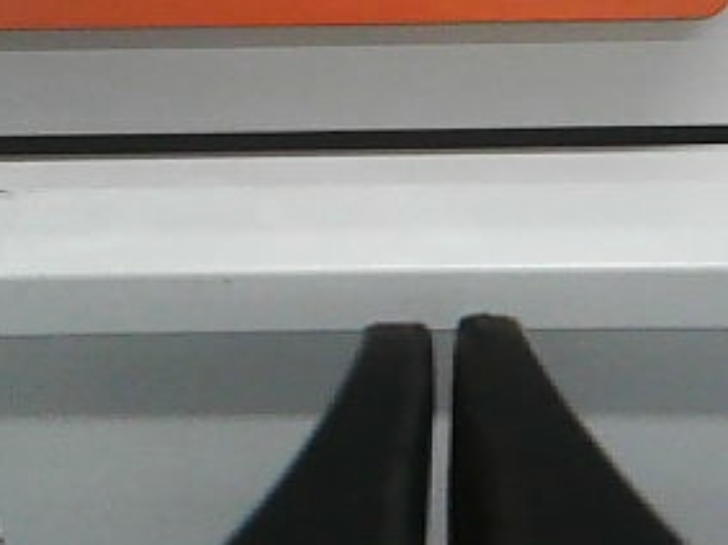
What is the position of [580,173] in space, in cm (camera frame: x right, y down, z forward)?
(6.7, -3.0, 39.1)

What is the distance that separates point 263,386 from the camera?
395 mm

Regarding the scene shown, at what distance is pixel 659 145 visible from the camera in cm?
40.9

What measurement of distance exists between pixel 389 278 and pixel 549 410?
0.266m

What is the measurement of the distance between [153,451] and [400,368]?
0.314 m

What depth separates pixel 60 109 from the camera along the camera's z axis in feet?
1.327

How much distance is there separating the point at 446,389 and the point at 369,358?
0.164 metres

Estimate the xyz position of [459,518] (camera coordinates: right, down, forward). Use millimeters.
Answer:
(7, 17, 92)

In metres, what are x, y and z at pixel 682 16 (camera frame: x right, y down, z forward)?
(0.093, -0.074, 0.360)

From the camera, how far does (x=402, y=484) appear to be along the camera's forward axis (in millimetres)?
89

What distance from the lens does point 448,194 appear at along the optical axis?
1.260 feet

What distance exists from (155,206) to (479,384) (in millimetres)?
293

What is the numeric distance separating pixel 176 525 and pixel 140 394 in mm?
50

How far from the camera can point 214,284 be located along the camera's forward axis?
365 mm

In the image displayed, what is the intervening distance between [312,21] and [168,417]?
12.9 centimetres

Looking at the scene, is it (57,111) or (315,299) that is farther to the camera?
(57,111)

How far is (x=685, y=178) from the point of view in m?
0.387

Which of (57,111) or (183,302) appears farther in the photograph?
(57,111)

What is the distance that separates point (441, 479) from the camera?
0.267 meters

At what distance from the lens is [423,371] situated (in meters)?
0.106
